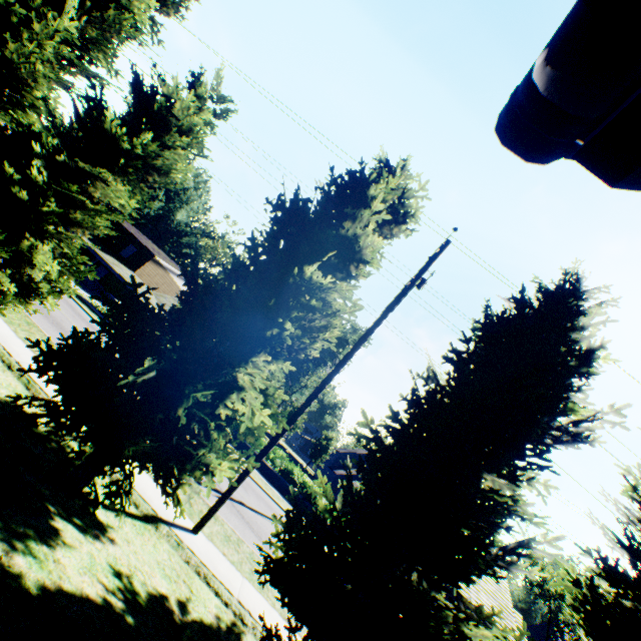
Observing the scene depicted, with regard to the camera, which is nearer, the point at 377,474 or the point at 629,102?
the point at 629,102

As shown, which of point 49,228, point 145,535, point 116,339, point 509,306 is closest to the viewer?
point 116,339

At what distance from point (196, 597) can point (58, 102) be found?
1370 centimetres

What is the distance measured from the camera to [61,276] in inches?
303

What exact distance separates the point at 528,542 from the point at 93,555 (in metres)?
6.95

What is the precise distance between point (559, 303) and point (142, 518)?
10437 millimetres

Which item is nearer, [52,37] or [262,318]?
[262,318]

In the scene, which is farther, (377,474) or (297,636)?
(297,636)

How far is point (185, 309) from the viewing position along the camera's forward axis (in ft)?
21.3

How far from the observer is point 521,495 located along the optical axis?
6332 mm

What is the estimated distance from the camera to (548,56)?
0.93 metres

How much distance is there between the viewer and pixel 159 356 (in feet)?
19.8

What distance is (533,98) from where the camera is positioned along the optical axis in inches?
39.1

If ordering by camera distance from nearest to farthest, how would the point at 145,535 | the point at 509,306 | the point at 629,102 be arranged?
the point at 629,102 < the point at 145,535 < the point at 509,306

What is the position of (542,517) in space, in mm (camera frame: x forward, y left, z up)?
(6074, -4204, -3730)

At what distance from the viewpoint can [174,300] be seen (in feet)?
145

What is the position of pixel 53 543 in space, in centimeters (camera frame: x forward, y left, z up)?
(441, 368, -307)

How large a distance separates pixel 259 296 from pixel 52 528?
16.5 ft

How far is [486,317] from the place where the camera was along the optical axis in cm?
812

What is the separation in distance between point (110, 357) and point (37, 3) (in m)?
10.2

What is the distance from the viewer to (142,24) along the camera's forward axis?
33.9 feet

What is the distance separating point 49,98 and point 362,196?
1051 cm

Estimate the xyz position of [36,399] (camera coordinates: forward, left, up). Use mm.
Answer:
(5551, 4918, -1362)
